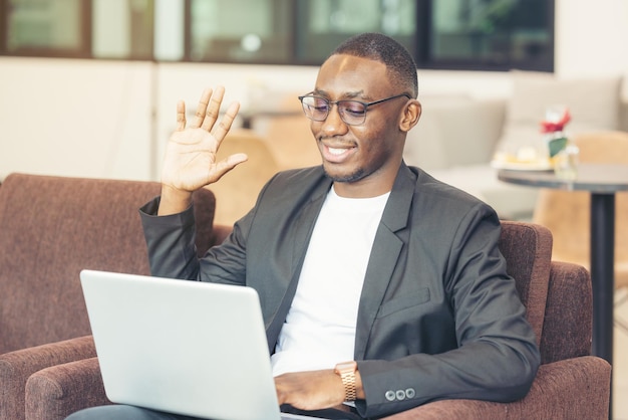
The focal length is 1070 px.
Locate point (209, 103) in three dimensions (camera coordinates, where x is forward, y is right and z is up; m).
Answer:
(2.26, -0.22, 0.22)

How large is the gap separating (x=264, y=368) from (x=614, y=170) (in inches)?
98.3

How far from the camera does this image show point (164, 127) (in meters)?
8.62

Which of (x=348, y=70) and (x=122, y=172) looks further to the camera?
(x=122, y=172)

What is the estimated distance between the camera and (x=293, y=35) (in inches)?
330

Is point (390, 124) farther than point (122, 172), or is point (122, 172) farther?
point (122, 172)

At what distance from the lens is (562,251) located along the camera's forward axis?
4176 millimetres

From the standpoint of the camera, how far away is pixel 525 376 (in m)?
1.86

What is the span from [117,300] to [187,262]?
18.1 inches

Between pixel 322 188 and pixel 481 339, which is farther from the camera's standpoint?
pixel 322 188

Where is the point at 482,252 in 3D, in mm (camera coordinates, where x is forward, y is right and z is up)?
(1992, 313, -79)

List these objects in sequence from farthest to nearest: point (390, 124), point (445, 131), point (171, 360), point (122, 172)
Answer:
point (122, 172), point (445, 131), point (390, 124), point (171, 360)

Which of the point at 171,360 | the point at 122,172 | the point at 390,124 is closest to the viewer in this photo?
the point at 171,360

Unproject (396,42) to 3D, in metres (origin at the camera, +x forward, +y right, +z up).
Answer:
(2.19, 0.17, 0.34)

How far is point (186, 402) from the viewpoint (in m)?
1.82

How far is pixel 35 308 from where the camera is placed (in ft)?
9.09

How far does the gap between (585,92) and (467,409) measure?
5.18 metres

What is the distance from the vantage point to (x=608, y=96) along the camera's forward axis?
6.64 metres

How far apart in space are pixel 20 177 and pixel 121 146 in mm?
5955

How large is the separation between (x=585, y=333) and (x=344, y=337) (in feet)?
1.65

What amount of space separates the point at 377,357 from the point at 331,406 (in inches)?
7.1

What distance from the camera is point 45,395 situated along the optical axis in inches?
81.5

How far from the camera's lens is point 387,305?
2027mm
